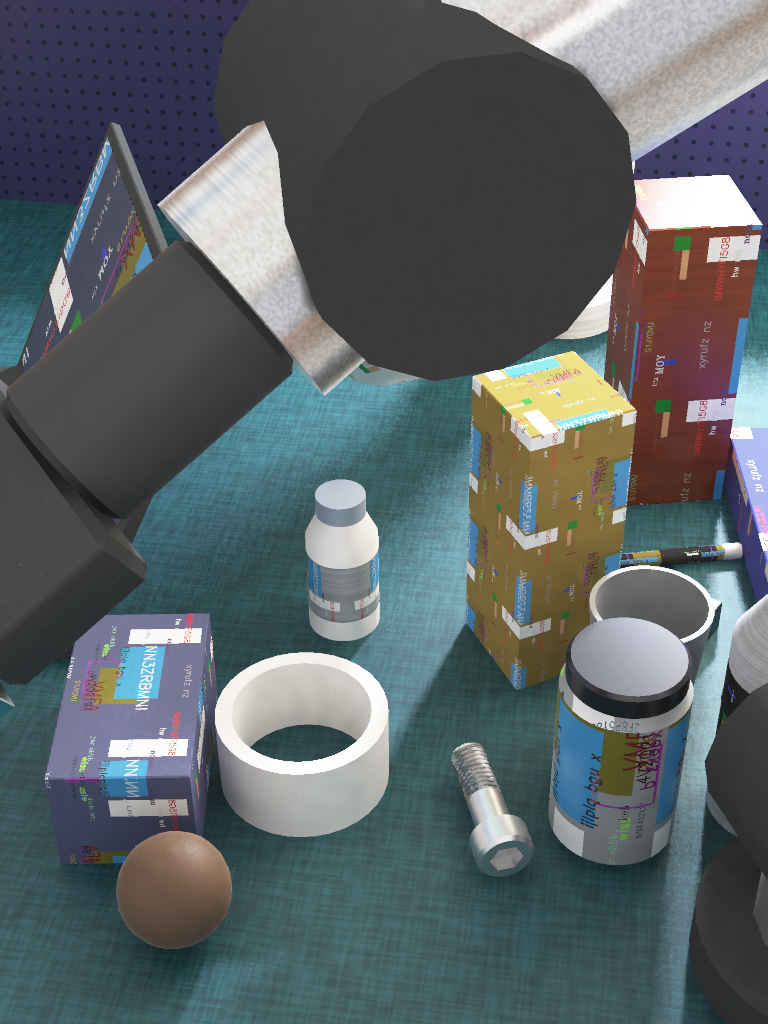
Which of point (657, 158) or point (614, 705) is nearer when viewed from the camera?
point (614, 705)

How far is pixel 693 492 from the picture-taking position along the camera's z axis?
1.06 meters

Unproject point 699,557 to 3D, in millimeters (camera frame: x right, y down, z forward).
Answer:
(205, 30, 1002)

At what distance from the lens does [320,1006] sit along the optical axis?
0.74 m

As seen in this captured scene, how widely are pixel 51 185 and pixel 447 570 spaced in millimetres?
655

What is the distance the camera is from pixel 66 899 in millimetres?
793

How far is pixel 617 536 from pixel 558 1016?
271 millimetres

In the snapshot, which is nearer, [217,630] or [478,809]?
[478,809]

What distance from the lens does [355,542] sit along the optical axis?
911 mm

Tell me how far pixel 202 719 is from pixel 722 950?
0.965ft

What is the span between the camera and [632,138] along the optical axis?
44.4cm

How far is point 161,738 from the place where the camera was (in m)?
0.79

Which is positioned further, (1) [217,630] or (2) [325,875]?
(1) [217,630]

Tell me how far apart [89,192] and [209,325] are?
705 mm

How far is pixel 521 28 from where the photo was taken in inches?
16.81

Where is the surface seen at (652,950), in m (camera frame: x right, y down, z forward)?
(0.133, 0.217, 0.764)

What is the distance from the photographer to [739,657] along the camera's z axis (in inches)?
30.15
